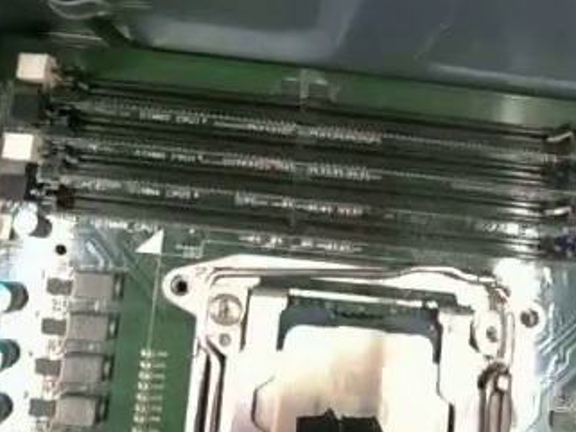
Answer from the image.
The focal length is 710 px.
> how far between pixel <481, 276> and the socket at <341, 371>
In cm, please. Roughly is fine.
5 centimetres.
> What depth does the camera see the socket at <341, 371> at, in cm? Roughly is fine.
18 centimetres.
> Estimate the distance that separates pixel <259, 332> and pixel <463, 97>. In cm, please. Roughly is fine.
9 centimetres.
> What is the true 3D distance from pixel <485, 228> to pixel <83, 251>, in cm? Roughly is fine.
11 centimetres.
